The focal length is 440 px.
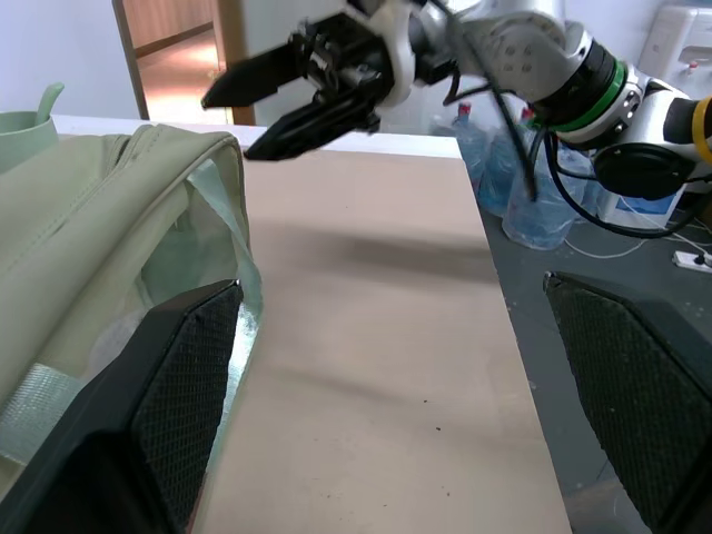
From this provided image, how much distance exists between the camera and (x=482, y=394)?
28.1 centimetres

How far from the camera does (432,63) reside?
0.29m

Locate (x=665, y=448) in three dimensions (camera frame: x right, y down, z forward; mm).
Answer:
(46, 27, 64)

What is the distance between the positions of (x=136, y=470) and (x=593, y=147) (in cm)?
37.7

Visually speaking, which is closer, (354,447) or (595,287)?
(595,287)

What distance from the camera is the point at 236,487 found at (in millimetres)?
226

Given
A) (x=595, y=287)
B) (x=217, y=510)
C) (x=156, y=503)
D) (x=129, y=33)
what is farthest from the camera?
(x=129, y=33)

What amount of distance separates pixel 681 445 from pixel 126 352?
0.272 feet

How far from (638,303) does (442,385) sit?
22.4 cm

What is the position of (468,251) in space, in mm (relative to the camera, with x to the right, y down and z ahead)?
(106, -15, 419)

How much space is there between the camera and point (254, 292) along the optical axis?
0.30 m

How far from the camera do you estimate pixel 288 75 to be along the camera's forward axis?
0.30 m

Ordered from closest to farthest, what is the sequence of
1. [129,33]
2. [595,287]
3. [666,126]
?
1. [595,287]
2. [666,126]
3. [129,33]

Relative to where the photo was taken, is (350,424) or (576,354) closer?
(576,354)

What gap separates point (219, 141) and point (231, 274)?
7.6 cm

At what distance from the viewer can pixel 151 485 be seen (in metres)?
0.06

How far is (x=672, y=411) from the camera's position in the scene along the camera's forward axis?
63mm

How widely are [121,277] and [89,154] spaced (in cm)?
8.5

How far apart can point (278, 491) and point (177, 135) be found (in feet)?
0.65

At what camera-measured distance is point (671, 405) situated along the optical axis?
0.206 feet

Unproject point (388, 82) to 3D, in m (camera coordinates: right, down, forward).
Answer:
(0.019, -0.111, 0.263)

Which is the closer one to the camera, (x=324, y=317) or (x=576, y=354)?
(x=576, y=354)

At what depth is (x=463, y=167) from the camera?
59.6cm
